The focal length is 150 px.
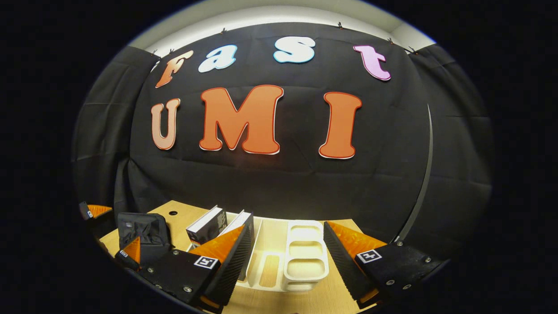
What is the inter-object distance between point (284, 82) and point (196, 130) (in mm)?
471

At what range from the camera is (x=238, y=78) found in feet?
1.79

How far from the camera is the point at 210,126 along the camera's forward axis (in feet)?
1.92

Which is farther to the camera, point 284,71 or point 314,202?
point 314,202

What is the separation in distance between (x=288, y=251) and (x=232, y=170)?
468mm

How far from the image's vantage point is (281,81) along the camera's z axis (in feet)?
1.76

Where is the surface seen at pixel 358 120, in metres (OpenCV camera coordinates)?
(0.354, -0.186, 0.553)

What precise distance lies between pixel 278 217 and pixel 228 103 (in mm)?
668

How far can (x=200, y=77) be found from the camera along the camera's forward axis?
54.9cm

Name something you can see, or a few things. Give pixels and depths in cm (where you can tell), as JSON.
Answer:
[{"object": "table", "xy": [279, 307]}, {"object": "cream plastic bookshelf", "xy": [272, 248], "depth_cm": 43.7}]

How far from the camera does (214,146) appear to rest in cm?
60.9

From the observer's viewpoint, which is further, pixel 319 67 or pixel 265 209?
pixel 265 209

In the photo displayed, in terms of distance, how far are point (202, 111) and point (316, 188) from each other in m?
0.67

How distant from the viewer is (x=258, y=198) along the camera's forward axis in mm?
667

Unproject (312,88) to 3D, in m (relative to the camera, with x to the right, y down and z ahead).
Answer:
(0.141, -0.331, 0.535)

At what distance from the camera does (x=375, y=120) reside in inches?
21.60

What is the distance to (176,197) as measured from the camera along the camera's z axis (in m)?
0.72
